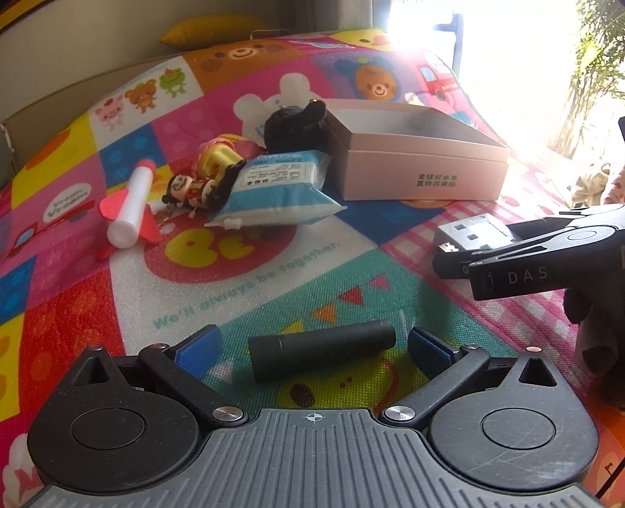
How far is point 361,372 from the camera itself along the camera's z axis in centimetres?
13.8

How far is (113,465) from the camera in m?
0.04

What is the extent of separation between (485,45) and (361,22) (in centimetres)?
198.2

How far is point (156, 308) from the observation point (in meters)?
0.17

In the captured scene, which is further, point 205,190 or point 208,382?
point 205,190

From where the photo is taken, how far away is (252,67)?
404 mm

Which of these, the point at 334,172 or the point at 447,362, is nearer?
the point at 447,362

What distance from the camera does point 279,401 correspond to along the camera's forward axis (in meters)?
0.12

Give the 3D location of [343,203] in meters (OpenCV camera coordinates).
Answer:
(0.029, -0.052, 0.271)

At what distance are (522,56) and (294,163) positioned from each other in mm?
2305

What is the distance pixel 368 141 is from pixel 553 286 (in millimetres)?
192

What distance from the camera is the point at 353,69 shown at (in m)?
0.44

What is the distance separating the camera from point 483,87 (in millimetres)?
1810

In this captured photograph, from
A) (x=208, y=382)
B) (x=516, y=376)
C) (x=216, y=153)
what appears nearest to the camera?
(x=516, y=376)

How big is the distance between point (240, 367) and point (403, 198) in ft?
0.73

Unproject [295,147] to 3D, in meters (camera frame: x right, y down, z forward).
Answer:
(-0.019, -0.118, 0.296)

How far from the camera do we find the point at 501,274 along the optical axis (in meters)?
0.12
